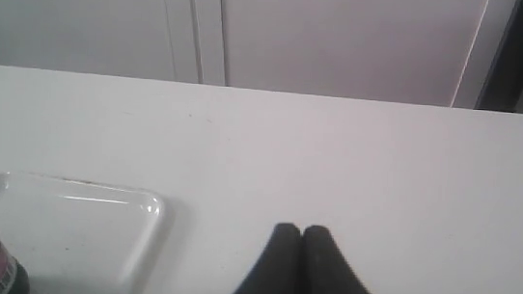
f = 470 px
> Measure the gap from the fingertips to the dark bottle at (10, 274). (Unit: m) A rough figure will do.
The gap is 0.33 m.
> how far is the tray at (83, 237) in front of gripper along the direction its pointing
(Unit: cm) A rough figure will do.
About 28 cm.
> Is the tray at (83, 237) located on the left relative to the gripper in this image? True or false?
True
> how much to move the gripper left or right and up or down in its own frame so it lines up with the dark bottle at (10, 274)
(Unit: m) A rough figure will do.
Move 0.21 m left and 0.15 m down.
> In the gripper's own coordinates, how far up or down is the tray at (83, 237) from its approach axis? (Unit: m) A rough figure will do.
Move the gripper 0.17 m down.
